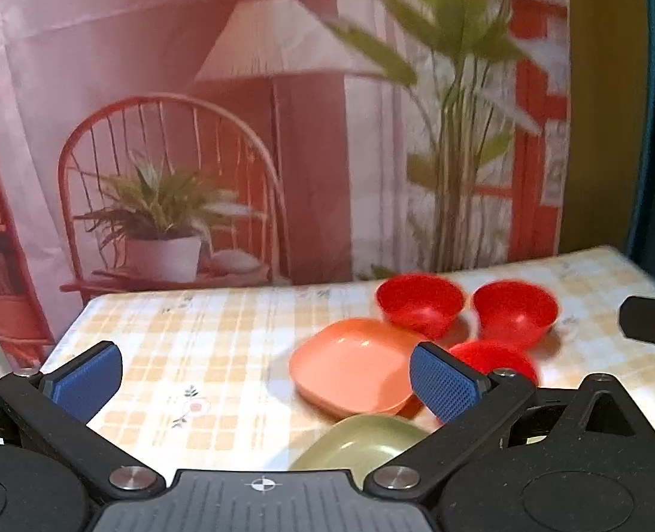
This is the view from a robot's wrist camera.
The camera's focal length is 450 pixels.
Between the printed fabric backdrop located at column 184, row 75 and the pale green plate located at column 360, row 443, which is nearer the lens? Return JSON. Answer: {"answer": "pale green plate"}
The point at column 8, row 100 — depth? Give it in cm. Return JSON. Answer: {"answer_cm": 57.8}
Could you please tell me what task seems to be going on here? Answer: The gripper seems to be getting ready to handle the dishes on the table.
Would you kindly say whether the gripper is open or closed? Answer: The gripper is open.
Distance of the point at column 434, row 255 from camera < 40 cm? Return JSON. Answer: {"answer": false}
Estimate how far from the lens the orange squarish plate located at column 354, row 365 is. Give it in cm. Return JSON. Answer: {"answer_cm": 50.4}
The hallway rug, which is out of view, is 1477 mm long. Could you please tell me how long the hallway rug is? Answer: The hallway rug is 1477 mm long.
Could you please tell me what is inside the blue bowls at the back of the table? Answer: Those bowls are red, not blue.
